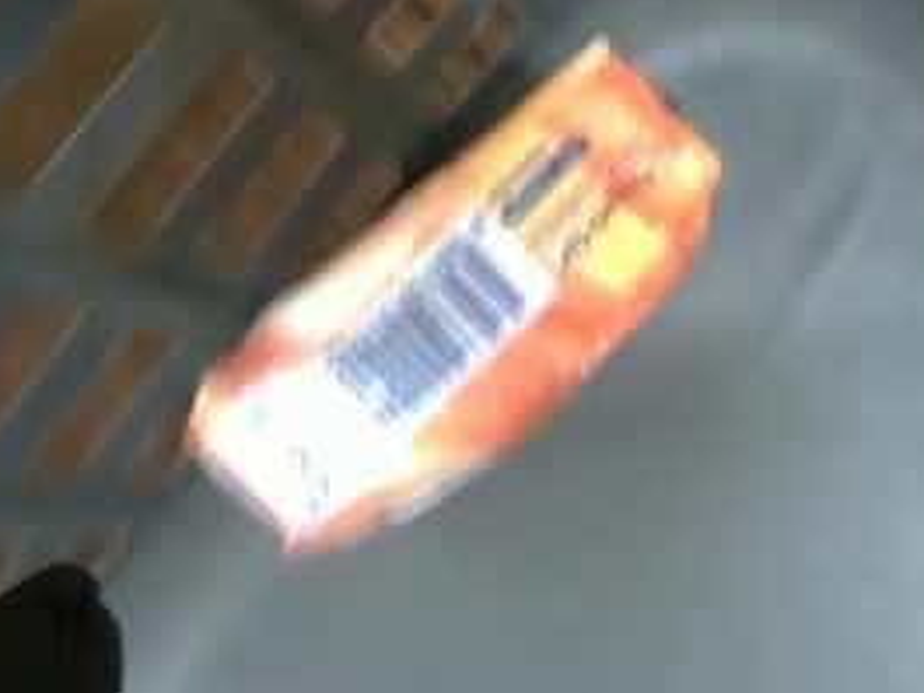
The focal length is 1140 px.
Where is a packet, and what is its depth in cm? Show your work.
Pixel: (407, 365)
Edges: (241, 499), (694, 130)
Span in pixels = √((694 − 241)² + (499 − 130)²) = 584 px
Actual span ≈ 7.8 cm
Depth = focal length × actual span ÷ span in pixels = 1140 × 7.8 ÷ 584 = 15.2 cm
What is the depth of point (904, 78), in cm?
19.1
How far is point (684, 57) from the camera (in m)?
0.20
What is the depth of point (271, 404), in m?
0.15
